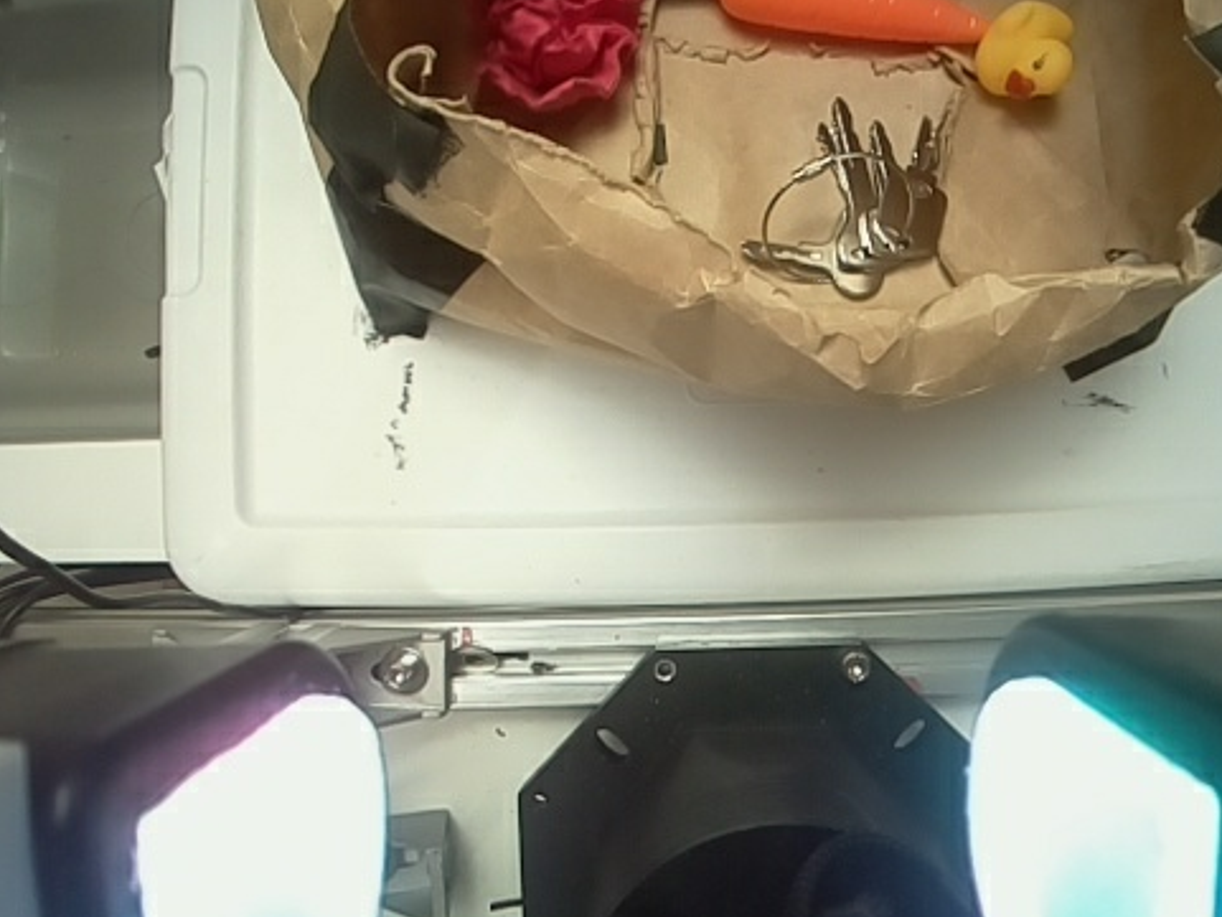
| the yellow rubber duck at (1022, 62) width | 2.8cm. |
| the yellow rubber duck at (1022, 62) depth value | 26.0cm. |
